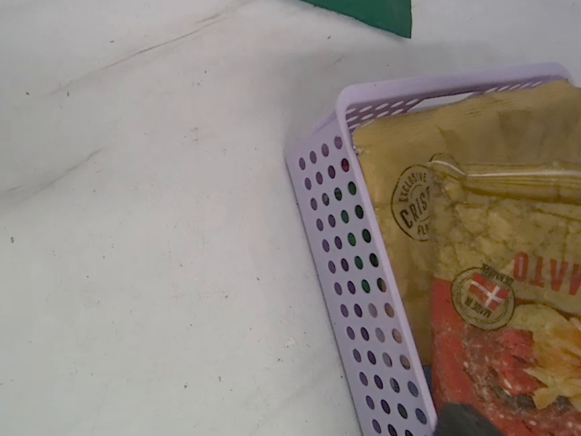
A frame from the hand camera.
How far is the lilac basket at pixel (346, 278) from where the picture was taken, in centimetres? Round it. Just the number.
33
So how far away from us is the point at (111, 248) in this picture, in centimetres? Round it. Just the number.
28
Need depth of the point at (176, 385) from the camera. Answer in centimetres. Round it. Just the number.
29
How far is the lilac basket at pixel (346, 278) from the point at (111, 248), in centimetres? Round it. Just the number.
16
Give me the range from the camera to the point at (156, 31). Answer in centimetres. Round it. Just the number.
32
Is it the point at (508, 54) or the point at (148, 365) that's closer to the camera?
point at (148, 365)
